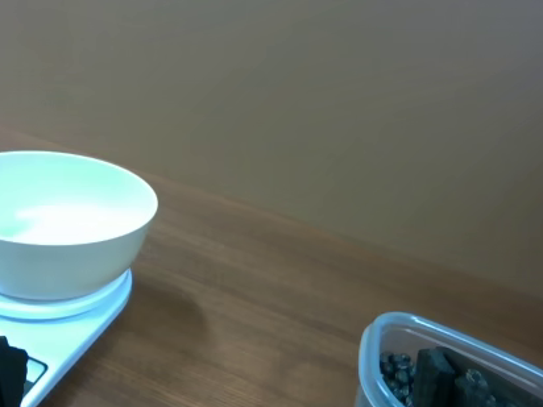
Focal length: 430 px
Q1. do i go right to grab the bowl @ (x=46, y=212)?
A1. nope

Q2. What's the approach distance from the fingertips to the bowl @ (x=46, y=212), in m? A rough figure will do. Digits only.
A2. 0.29

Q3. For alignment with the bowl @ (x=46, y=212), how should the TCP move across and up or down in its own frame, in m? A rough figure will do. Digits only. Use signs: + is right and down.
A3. -0.17, 0.10

